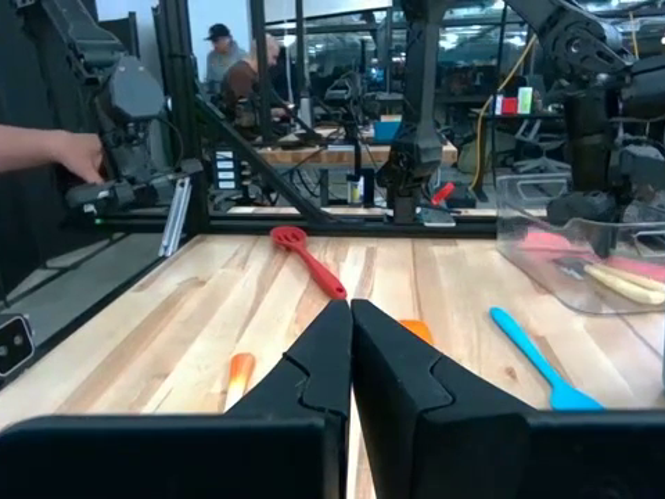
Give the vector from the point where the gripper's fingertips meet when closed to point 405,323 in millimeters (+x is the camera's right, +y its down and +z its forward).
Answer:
(71, 61, 378)

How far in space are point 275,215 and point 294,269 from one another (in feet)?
0.68

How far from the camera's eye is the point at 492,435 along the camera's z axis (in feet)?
0.15

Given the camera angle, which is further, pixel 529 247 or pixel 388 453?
pixel 529 247

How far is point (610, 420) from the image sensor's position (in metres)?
0.04

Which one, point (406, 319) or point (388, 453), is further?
point (406, 319)

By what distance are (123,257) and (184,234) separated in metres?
0.10

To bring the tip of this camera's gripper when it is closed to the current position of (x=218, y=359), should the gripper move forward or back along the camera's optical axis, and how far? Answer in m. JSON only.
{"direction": "forward", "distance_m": 0.318}

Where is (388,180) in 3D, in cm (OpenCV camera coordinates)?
(9.1, -11.3, 74.7)

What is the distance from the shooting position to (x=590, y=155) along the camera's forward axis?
52.6cm

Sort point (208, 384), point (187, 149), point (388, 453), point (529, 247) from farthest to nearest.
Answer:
point (187, 149), point (529, 247), point (208, 384), point (388, 453)

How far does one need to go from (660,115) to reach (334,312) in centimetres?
53.0

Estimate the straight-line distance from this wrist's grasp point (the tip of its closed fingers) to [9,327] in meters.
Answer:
0.41

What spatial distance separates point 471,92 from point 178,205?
390.2 centimetres

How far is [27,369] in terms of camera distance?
1.353ft

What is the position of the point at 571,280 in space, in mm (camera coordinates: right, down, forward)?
(277, 36, 533)

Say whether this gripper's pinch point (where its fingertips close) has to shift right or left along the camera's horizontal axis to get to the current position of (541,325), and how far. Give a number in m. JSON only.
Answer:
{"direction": "right", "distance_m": 0.212}

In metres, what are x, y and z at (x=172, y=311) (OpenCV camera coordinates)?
(-0.188, 0.072, 0.522)

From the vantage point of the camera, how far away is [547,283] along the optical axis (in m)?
0.56

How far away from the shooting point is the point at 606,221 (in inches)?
20.12

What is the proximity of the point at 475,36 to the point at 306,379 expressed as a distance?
14.729ft

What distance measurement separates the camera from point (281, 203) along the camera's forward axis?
2.840 feet

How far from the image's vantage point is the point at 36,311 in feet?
7.04

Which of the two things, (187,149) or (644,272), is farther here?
(187,149)

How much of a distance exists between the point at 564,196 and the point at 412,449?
534 mm

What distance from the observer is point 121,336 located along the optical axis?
47.2 centimetres

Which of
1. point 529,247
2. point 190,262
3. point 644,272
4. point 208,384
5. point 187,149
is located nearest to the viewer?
point 208,384
